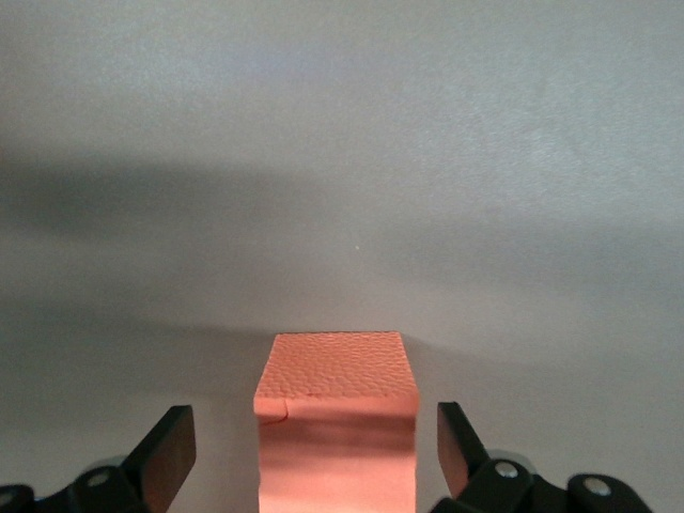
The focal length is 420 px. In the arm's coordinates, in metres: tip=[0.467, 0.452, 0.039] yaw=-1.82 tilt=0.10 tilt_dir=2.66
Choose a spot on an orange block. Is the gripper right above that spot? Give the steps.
Orange block: at (336, 400)
Where the gripper would land: (317, 408)
Error right in the picture ~ 0.009 m
Error up in the picture ~ 0.015 m
Picture right, in the arm's axes = (cos(yaw), sin(yaw)) = (cos(-1.82), sin(-1.82)) = (-0.247, -0.969)
Picture up, in the arm's axes = (-sin(yaw), cos(yaw)) = (0.969, -0.247)
Move = error right * picture right + error up * picture up = 0.009 * (-0.247, -0.969) + 0.015 * (0.969, -0.247) = (0.012, -0.012) m
Goal = tip + move = (0.467, 0.452) + (0.012, -0.012) = (0.479, 0.440) m
Length of the move = sqrt(0.012**2 + (-0.012)**2) = 0.017 m
Lined up (within 0.02 m)? 0.017 < 0.02, so yes
